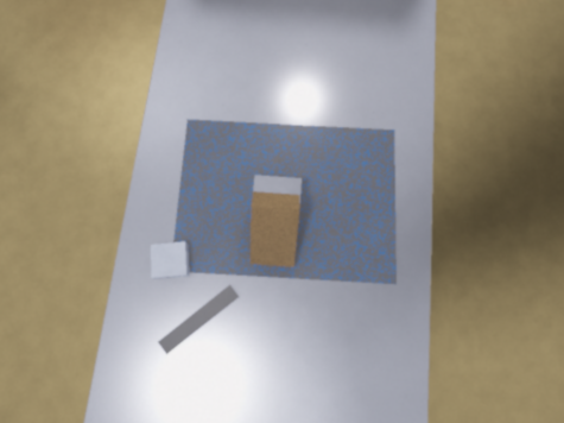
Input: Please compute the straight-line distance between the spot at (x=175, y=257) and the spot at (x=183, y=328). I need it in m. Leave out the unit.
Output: 0.137
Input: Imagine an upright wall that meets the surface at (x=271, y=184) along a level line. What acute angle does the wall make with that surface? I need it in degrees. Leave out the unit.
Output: 90
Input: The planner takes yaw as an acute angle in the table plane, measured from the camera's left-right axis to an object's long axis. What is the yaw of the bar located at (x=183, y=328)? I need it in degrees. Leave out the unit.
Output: 39
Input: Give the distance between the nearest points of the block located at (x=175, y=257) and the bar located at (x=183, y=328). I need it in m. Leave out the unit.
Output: 0.063
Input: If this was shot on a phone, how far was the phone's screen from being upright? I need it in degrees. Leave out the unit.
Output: 77
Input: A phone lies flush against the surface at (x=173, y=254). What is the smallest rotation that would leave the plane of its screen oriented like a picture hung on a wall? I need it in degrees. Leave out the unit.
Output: 90
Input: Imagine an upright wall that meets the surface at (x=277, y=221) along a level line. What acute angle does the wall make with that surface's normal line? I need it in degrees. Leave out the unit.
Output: 52
